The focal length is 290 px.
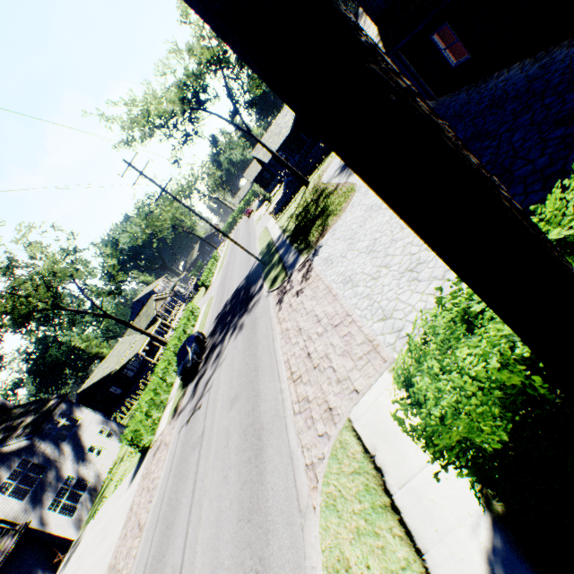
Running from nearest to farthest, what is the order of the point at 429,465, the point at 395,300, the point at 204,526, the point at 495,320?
the point at 495,320
the point at 429,465
the point at 395,300
the point at 204,526

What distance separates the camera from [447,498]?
13.4 ft

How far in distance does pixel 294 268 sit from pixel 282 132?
82.3 ft

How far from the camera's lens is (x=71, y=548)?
20031 millimetres

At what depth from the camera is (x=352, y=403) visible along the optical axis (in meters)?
6.63

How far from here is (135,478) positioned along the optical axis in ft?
57.1

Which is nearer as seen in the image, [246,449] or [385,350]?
[385,350]

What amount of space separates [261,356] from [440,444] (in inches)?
423

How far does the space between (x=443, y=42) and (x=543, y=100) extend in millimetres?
8371

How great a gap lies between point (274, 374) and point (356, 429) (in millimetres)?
5045

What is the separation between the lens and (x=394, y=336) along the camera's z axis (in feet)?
22.9

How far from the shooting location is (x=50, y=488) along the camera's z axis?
21.8m

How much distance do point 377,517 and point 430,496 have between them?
1.04 meters

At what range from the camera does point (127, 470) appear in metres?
20.2

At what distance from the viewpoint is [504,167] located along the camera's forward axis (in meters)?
7.35

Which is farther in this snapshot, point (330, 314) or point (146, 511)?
point (146, 511)

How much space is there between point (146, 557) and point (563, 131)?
17961 millimetres

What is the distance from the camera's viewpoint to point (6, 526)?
1870cm

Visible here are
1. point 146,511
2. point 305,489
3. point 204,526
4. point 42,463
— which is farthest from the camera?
point 42,463

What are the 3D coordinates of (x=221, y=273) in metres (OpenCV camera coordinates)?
(-10.74, -2.26, 46.75)

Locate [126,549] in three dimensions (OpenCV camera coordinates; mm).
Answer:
(-6768, 11090, 12133)

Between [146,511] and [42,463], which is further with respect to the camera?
[42,463]

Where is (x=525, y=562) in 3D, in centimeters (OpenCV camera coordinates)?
(263, 305, 317)
